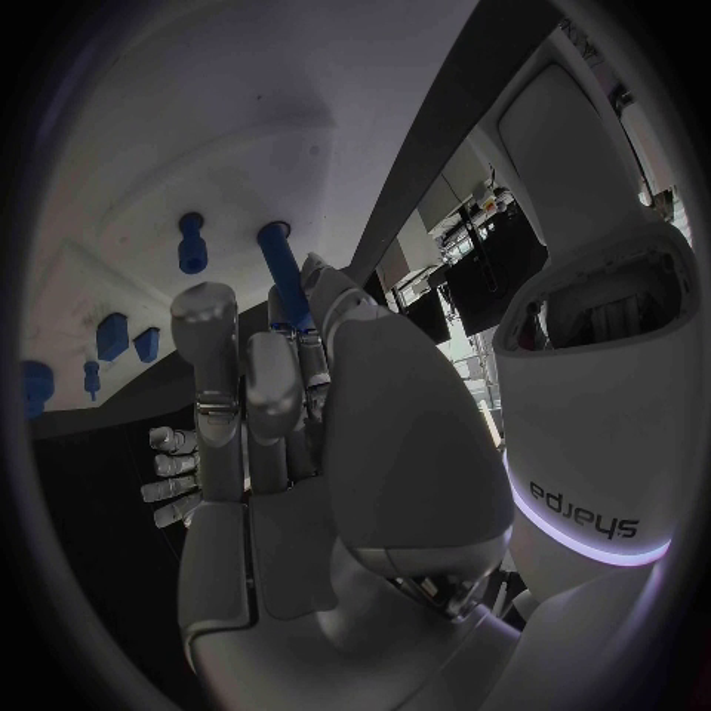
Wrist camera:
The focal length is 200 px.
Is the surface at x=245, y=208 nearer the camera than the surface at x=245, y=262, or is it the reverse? surface at x=245, y=208
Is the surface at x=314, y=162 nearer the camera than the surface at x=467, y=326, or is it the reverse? surface at x=314, y=162
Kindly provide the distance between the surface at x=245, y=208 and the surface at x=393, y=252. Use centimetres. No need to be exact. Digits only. 138
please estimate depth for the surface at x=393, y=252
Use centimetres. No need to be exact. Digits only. 131
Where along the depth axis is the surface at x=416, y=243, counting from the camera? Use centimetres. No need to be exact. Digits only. 131
